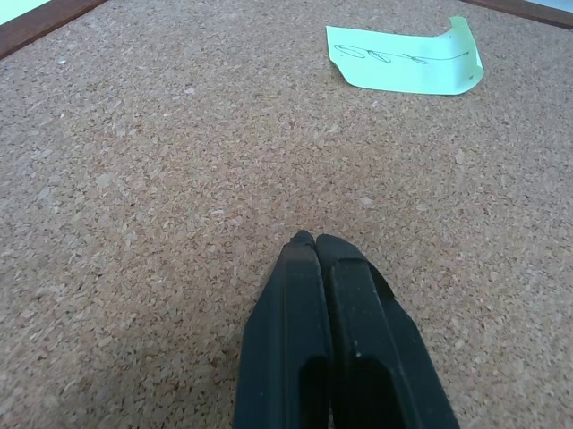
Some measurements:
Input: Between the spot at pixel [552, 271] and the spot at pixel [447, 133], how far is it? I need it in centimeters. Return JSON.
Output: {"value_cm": 6.3}
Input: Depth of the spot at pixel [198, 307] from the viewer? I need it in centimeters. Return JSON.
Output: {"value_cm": 9.3}
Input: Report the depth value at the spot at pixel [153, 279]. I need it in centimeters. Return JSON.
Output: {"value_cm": 9.7}
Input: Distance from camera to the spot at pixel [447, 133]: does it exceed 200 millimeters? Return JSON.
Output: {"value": false}
